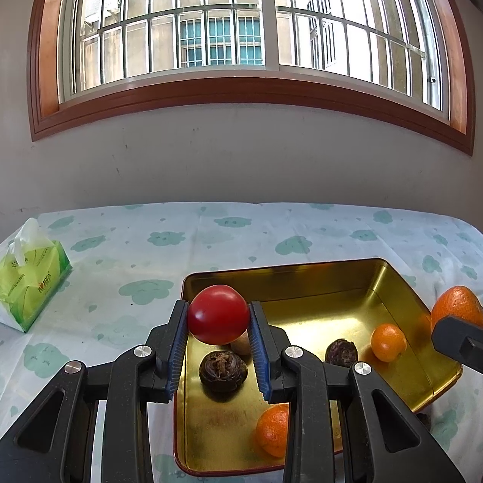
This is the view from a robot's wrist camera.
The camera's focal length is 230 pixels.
If a tracker's offset is estimated x minus true x (rightward positive), and it put the estimate on the dark wrinkled fruit at pixel 223,370 when the truth was the green tissue pack, is the offset negative or positive? Return JSON.

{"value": "positive"}

If this photo were rotated 90 degrees counterclockwise, would the green tissue pack be below or above the red tomato at pixel 219,314? Return JSON.

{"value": "below"}

If you rotated this photo by 180 degrees, would the green tissue pack be the higher of the two, compared with the dark wrinkled fruit at pixel 223,370? Return JSON.

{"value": "no"}

Turn the image a quarter turn counterclockwise. Which of the green tissue pack or the dark wrinkled fruit at pixel 223,370 would then be further right? Return JSON.

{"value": "the dark wrinkled fruit"}

